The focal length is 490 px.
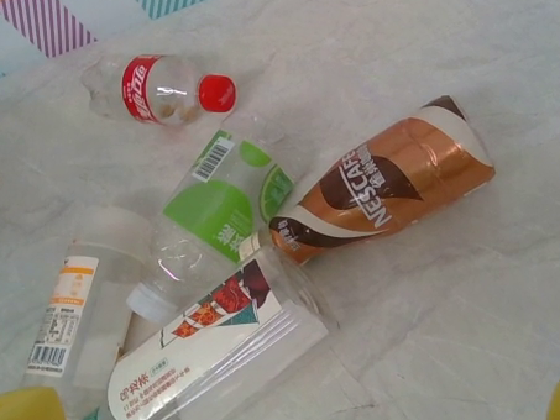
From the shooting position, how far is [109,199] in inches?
18.07

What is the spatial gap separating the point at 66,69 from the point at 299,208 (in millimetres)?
450

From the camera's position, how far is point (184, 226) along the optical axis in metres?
0.320

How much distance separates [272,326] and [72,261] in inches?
7.01

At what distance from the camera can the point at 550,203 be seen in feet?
0.915

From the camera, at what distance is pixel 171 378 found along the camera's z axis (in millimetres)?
262

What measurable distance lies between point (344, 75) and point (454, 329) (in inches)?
8.84

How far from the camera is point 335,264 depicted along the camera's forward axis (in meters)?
0.322

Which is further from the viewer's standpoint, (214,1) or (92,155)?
(214,1)

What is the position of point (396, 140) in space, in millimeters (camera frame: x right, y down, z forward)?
(66, -39, 273)

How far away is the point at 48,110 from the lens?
0.585 meters

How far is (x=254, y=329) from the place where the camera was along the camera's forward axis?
0.251 metres

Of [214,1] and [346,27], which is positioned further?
[214,1]

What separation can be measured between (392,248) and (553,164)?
10.9cm

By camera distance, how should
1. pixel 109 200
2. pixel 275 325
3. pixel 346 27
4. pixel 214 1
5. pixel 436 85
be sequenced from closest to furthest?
pixel 275 325 < pixel 436 85 < pixel 346 27 < pixel 109 200 < pixel 214 1

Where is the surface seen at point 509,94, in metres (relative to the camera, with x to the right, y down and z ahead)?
(0.156, -0.078, 0.325)

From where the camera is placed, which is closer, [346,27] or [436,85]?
[436,85]

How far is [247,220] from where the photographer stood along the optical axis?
1.092ft

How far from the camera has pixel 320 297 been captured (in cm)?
29.5

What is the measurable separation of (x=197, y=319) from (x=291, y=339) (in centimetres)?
5.4

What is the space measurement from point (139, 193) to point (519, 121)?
0.316 m

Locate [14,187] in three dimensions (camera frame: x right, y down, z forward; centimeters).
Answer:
(-29.2, -2.5, 54.1)

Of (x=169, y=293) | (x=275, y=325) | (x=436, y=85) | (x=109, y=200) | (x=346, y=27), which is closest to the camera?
(x=275, y=325)
